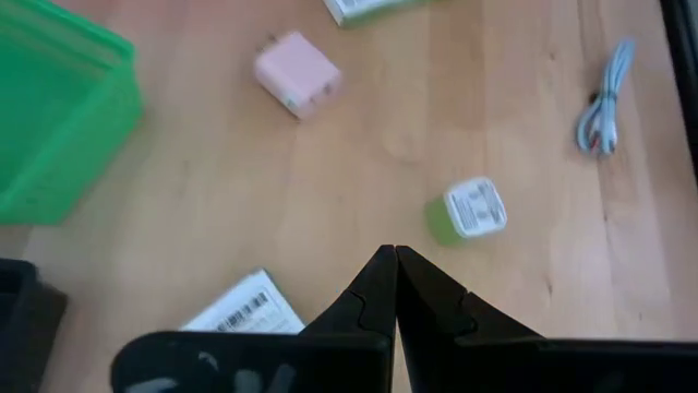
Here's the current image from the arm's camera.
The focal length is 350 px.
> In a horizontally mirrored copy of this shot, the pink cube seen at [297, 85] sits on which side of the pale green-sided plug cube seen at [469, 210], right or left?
Right
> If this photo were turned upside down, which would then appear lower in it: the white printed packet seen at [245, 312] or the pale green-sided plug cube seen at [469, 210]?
The pale green-sided plug cube
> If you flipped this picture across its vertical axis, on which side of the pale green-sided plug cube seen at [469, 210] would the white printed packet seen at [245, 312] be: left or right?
Right
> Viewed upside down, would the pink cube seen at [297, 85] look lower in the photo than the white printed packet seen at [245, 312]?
Yes
